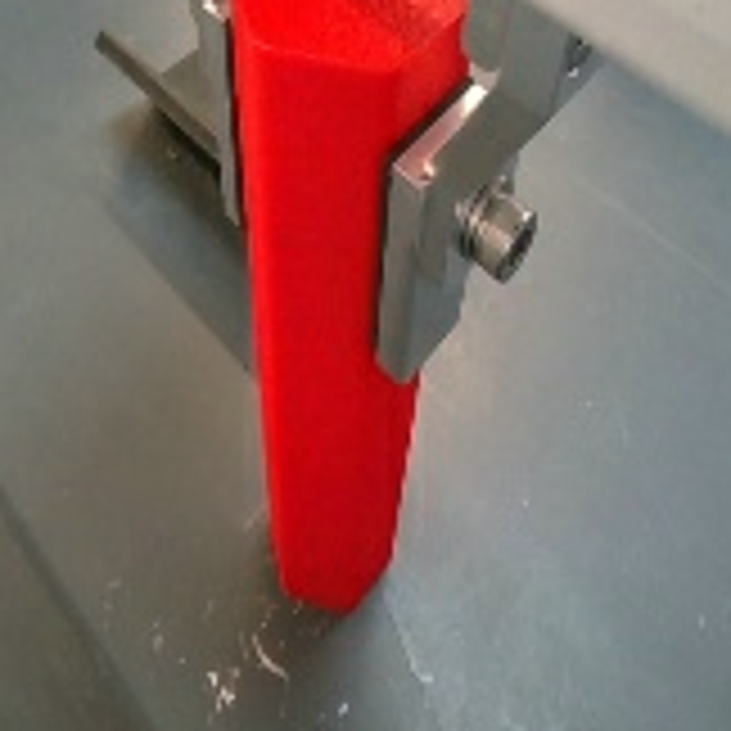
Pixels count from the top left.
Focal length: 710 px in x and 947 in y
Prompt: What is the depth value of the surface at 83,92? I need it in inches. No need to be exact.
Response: Approximately 13 inches

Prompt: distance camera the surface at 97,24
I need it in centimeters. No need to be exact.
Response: Approximately 36 centimeters

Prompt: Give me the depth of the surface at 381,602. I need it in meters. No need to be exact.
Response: Approximately 0.22 meters

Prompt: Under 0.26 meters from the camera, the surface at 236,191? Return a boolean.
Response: True

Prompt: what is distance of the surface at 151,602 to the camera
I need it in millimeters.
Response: Approximately 217 millimeters

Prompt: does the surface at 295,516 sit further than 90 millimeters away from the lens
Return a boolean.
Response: True

